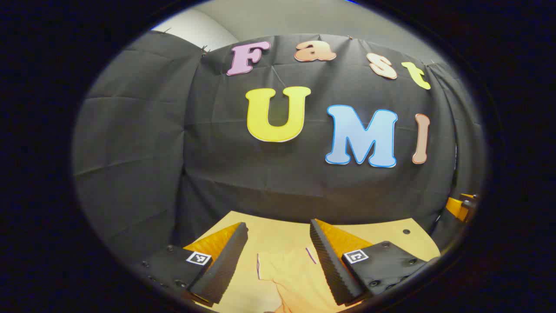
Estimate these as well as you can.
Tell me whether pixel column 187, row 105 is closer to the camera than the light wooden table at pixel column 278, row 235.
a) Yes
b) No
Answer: b
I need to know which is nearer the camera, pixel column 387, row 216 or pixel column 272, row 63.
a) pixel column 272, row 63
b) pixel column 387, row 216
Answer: b
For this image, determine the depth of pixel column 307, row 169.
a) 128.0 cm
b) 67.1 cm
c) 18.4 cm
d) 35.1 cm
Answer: b
